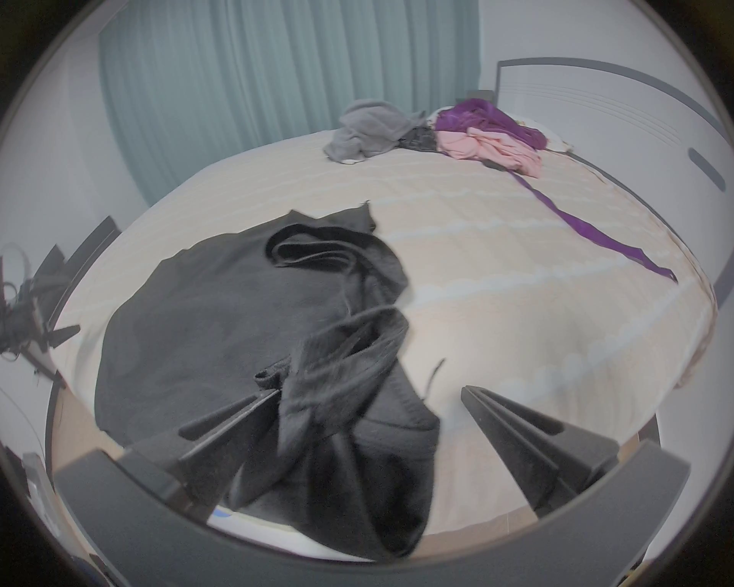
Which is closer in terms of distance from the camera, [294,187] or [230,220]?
[230,220]

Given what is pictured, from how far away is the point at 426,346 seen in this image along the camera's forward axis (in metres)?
0.11

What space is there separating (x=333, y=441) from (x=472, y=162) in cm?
47.7

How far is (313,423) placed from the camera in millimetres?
75

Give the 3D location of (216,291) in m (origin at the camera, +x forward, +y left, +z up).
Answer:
(0.136, 0.120, 0.002)

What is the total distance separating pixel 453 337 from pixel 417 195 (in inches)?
7.69

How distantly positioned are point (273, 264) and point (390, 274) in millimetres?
94

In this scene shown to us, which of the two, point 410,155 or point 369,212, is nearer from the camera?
point 369,212

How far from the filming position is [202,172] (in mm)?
826

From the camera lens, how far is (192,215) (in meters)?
0.32

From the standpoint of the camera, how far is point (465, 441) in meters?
0.07

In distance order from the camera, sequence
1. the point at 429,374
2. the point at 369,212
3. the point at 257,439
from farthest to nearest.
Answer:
the point at 369,212
the point at 429,374
the point at 257,439

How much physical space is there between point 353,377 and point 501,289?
0.391ft

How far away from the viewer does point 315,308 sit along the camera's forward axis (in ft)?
0.38

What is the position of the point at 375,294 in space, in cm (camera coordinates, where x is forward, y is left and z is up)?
(12.2, -0.5, 0.0)

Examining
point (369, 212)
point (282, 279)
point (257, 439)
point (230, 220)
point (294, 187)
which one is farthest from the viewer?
point (294, 187)

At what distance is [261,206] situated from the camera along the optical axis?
0.874 ft

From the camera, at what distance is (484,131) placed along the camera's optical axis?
301 mm

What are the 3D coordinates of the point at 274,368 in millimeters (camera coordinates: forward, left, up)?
(91, 47, -38)

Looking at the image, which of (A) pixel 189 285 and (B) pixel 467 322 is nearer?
(B) pixel 467 322

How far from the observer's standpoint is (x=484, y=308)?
4.68 inches

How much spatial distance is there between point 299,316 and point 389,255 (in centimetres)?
7.2

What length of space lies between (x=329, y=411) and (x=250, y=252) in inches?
5.89
